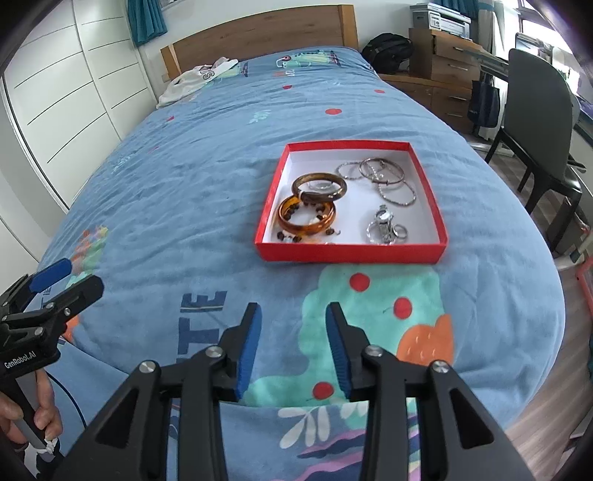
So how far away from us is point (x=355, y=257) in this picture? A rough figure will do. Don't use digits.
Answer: twenty-three centimetres
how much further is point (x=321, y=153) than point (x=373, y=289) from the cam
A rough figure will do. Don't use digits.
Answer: fourteen centimetres
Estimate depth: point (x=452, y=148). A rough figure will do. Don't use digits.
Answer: thirty-five centimetres
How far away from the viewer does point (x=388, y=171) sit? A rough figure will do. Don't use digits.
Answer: thirty-two centimetres
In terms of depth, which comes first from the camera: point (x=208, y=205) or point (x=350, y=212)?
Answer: point (x=350, y=212)
